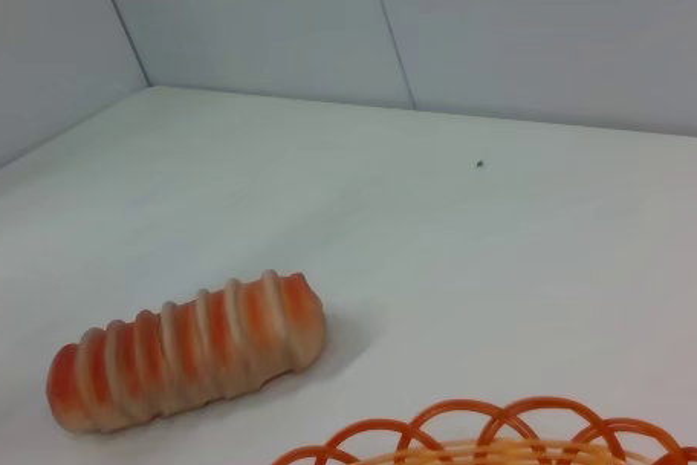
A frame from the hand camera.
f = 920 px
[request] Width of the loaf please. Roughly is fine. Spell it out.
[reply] five centimetres
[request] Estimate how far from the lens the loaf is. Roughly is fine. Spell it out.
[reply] forty-four centimetres
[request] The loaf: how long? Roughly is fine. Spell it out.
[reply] fourteen centimetres
